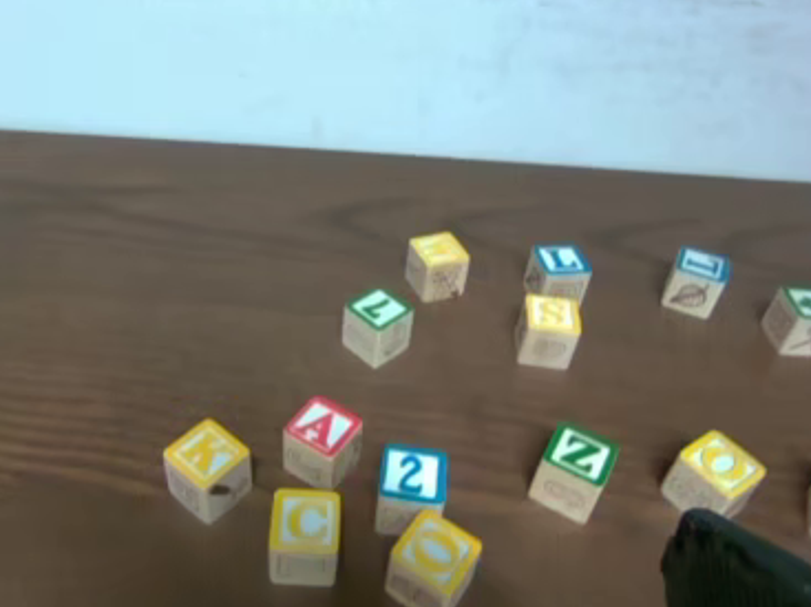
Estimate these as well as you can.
remaining end effector advance to the green block at (582, 451) (mm)? Answer in JSON.
Answer: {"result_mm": 205}
How far ahead of the fingertips, in the direction they point, is the yellow block at (714, 453) (mm)? Answer in JSON.
Answer: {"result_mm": 205}
Tell me which way, left or right, the TCP should go for the yellow block at (714, 453). Answer in JSON.
Answer: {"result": "right"}
Check the distance from my fingertips to the yellow cube at (438, 261). Report lengths in mm. Answer in JSON.
Answer: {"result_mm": 369}
sideways move needed to align with the green block at (582, 451) (mm)? Answer in JSON. Positive means right.
Answer: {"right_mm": 128}
